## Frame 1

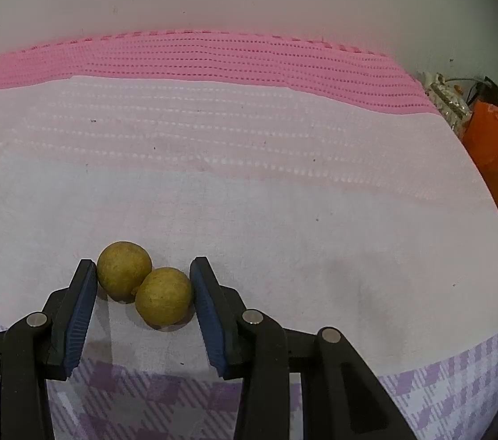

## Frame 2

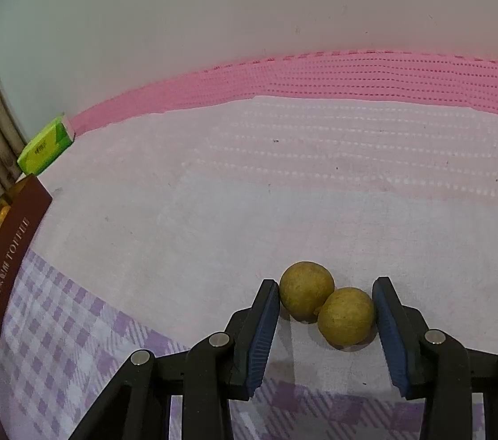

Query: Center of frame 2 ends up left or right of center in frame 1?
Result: Left
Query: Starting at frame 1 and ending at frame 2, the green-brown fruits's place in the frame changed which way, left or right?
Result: Right
